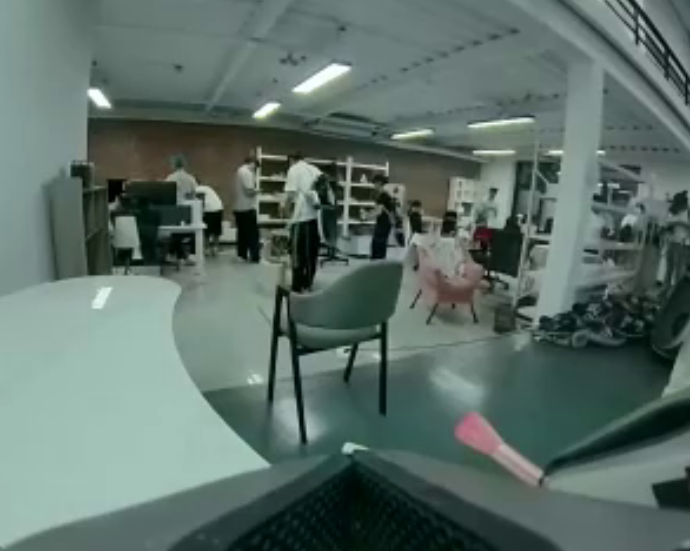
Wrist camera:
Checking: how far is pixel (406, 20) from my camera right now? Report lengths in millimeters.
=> 2856
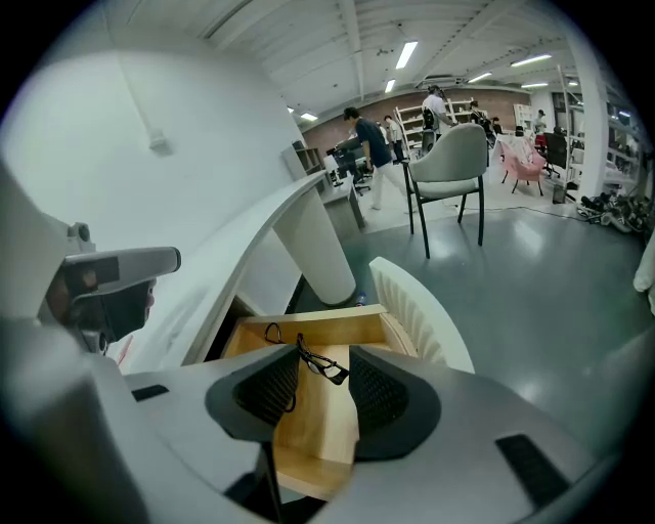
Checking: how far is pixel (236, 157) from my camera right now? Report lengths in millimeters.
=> 823
